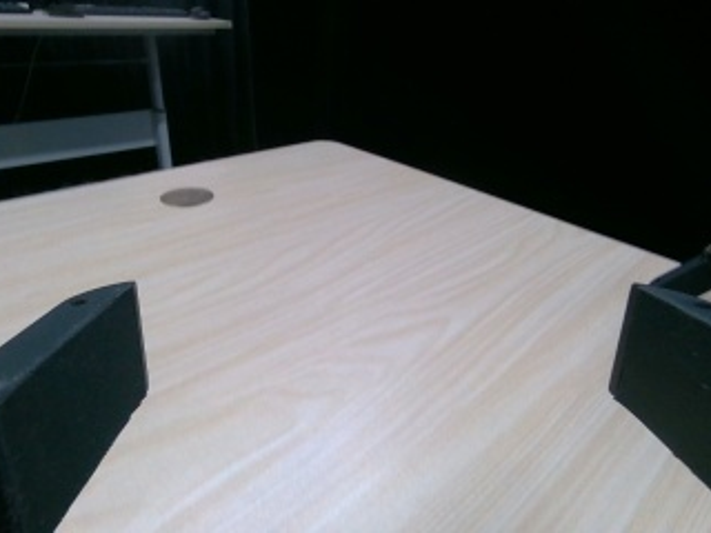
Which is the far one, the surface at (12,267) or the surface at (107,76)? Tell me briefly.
The surface at (107,76) lies farther out.

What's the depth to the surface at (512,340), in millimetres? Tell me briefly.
Close to 291mm.

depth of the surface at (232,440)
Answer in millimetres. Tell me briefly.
Its depth is about 213mm.

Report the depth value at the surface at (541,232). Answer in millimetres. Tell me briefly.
It's about 434mm away.

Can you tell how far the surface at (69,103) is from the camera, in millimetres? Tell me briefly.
The depth is 1907mm.

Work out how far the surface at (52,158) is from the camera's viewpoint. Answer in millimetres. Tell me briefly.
Its depth is about 1820mm.

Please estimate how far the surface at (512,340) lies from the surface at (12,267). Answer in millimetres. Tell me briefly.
About 338mm, straight-line.

